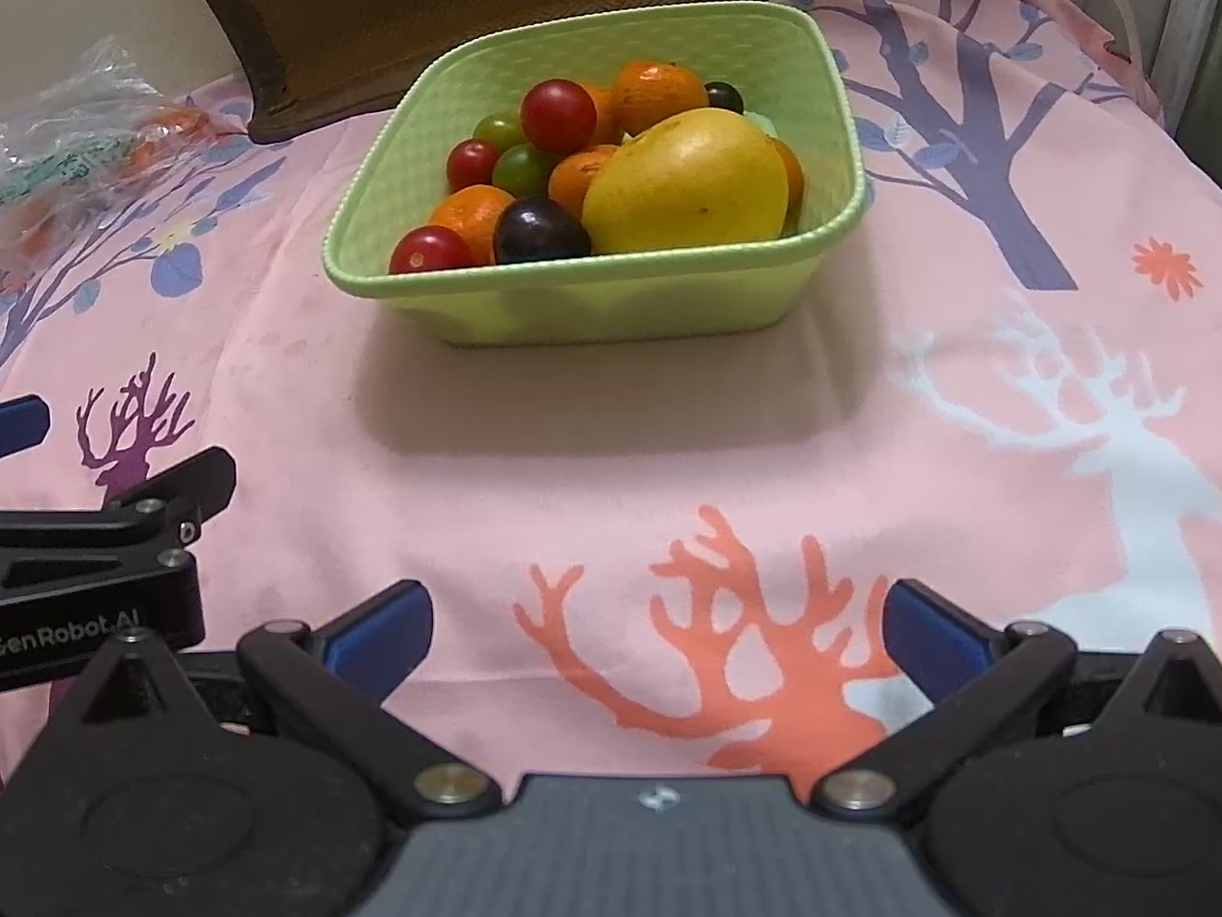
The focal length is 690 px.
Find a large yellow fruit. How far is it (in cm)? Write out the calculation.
Location: (704, 177)
Endpoints: (590, 187), (785, 170)
Apparent size = √((785 - 590)² + (187 - 170)²) = 196 px
Physical size ≈ 5.7 cm
Distance from the camera = focal length × physical size / apparent size = 690 × 5.7 / 196 = 20.1 cm
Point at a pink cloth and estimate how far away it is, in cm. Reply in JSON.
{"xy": [1043, 394], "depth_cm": 19.4}
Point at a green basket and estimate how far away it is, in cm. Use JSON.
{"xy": [771, 52], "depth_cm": 26.7}
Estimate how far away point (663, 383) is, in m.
0.219
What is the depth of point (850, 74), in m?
0.309
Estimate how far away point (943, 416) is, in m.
0.195
